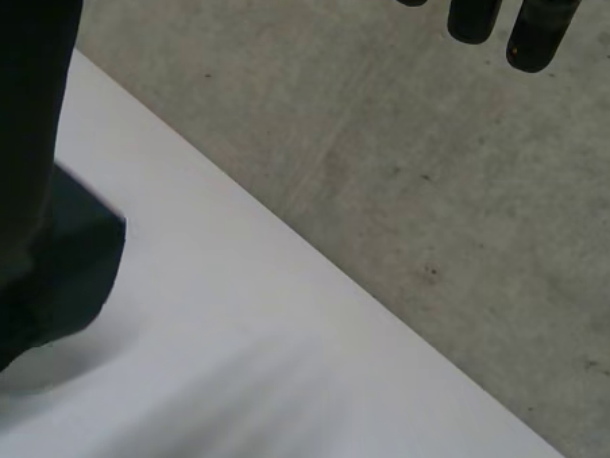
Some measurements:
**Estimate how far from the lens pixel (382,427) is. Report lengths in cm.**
Somewhere near 48.4 centimetres.

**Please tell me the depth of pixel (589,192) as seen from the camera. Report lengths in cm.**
About 58.4 centimetres from the camera.

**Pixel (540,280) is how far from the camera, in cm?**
Around 62.1 centimetres.

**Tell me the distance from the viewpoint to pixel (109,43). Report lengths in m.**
Maybe 0.837 metres.

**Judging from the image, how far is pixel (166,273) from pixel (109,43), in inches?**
Just about 20.4 inches.

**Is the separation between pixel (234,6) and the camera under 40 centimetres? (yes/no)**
No

